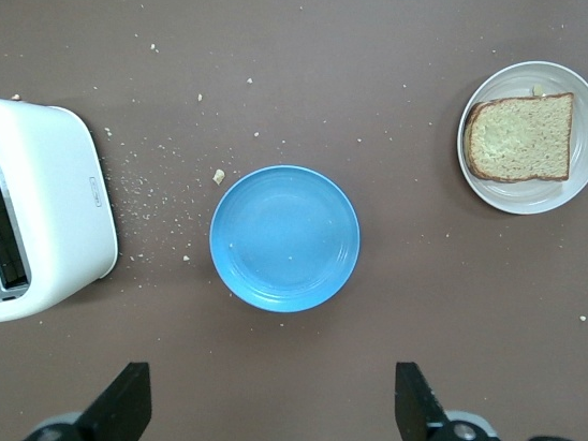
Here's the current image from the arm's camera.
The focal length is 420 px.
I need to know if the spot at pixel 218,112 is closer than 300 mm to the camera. No.
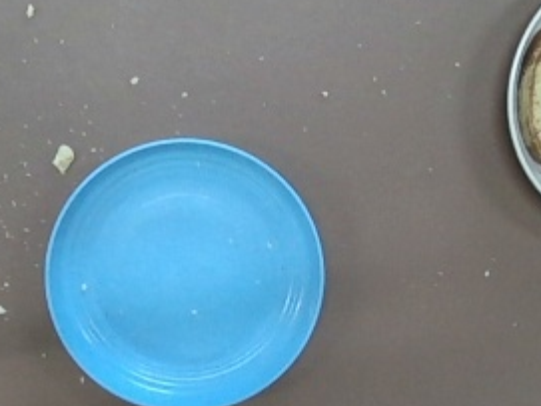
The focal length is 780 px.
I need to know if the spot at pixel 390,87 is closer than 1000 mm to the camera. Yes.
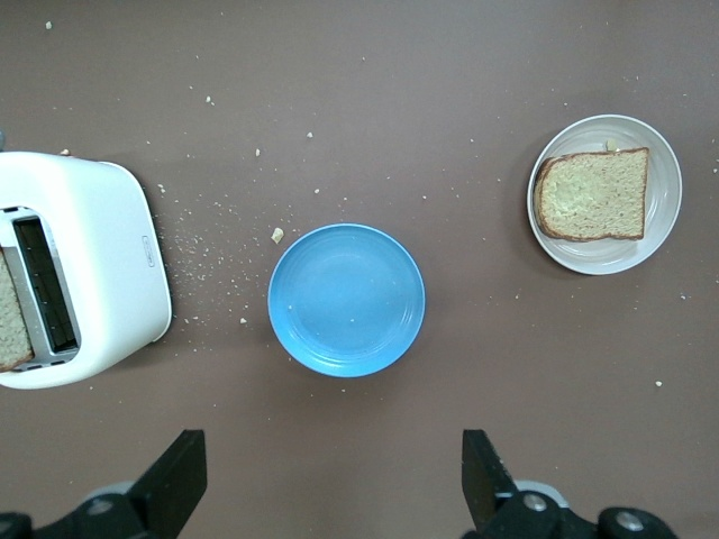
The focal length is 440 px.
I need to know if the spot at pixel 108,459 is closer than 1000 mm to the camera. Yes.
